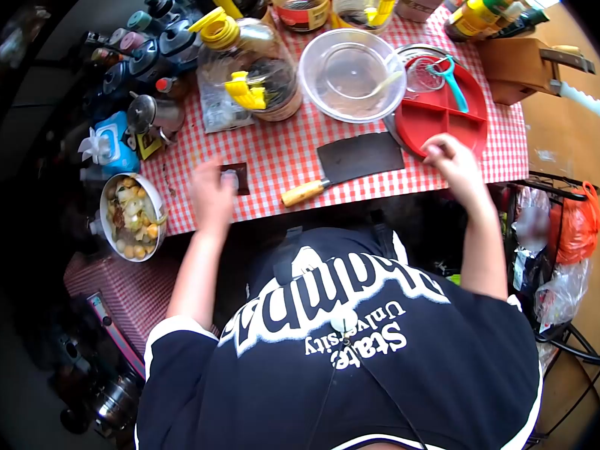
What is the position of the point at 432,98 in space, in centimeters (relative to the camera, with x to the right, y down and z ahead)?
(29.0, -27.6, 38.4)

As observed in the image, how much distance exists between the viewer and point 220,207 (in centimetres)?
37.7

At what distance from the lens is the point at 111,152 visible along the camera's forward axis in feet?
1.249

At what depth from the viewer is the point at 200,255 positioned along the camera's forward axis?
0.354 m

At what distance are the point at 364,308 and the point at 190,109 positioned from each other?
0.518 metres

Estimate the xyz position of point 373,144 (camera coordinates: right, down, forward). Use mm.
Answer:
(151, -165, 438)

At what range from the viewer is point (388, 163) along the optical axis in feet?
1.455

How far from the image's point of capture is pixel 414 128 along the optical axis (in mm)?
382

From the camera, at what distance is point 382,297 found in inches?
8.11

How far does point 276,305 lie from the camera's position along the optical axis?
216 millimetres

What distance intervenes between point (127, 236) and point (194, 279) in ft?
0.867

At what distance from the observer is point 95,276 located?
70.3cm

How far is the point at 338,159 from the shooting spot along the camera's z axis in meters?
0.448

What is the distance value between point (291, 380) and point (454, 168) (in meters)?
0.313

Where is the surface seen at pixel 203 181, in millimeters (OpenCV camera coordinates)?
(-167, -76, 372)

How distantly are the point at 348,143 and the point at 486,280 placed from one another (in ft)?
1.157
